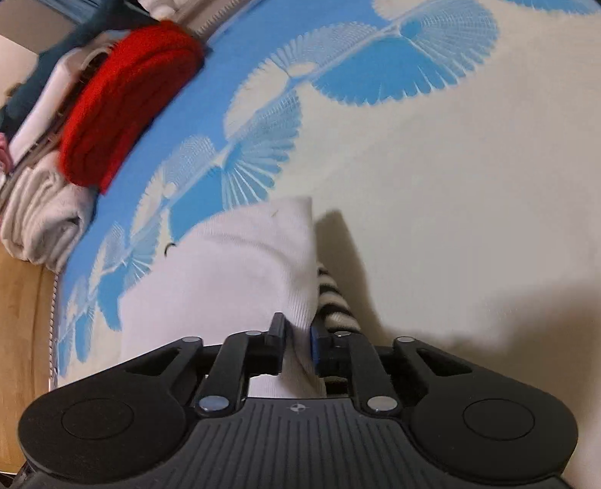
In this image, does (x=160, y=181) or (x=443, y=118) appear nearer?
(x=443, y=118)

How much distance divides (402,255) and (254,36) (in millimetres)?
622

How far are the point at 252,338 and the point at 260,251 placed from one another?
7.5cm

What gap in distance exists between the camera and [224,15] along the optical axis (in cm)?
78.9

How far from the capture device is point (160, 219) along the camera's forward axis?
45.7cm

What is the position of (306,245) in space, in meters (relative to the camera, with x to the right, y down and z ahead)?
(0.003, 0.001, 0.160)

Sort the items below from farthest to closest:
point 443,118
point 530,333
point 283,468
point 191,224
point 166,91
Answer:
1. point 166,91
2. point 191,224
3. point 443,118
4. point 530,333
5. point 283,468

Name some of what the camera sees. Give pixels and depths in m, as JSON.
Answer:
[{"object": "small white garment", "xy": [233, 264], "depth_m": 0.170}]

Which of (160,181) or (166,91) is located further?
(166,91)

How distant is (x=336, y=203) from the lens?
24.9cm

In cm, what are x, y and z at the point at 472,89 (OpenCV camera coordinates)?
(15.8, -14.4, 20.0)

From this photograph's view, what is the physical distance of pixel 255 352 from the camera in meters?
0.090

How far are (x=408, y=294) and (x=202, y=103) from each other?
0.561m

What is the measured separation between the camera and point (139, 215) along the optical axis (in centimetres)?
52.8

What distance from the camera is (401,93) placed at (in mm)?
246

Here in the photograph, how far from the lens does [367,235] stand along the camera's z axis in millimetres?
222

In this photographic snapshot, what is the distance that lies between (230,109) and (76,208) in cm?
74.0

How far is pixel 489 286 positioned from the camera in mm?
156
